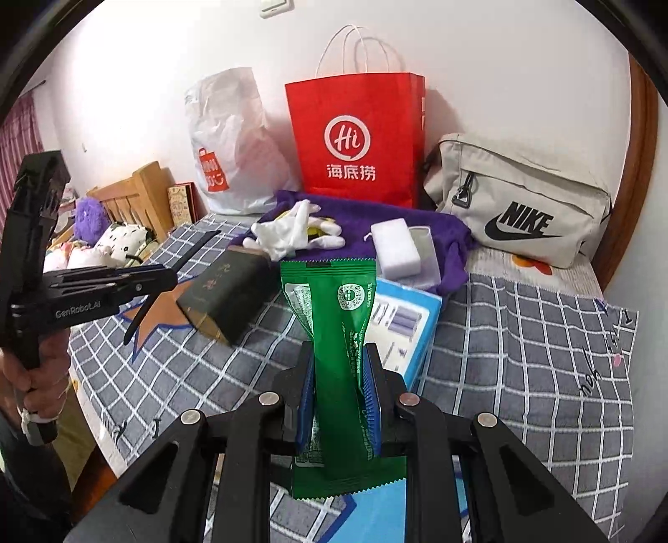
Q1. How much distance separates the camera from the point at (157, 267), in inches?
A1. ~7.4in

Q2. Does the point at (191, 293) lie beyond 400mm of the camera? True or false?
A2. False

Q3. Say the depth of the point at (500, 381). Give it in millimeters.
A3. ~212mm

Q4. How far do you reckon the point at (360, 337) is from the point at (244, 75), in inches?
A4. ~19.3in

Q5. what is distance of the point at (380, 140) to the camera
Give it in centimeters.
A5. ~37.1cm

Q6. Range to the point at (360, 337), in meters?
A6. ~0.119m

